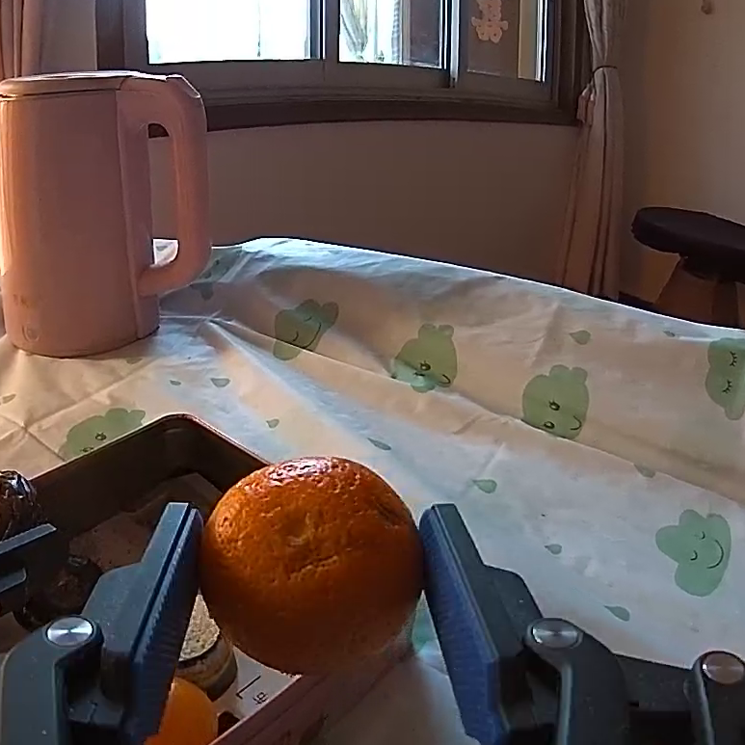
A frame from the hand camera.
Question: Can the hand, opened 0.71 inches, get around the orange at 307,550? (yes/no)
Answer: no

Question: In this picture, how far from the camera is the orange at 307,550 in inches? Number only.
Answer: 4.0

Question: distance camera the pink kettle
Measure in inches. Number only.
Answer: 16.6

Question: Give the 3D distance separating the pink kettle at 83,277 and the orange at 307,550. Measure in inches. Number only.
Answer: 14.7

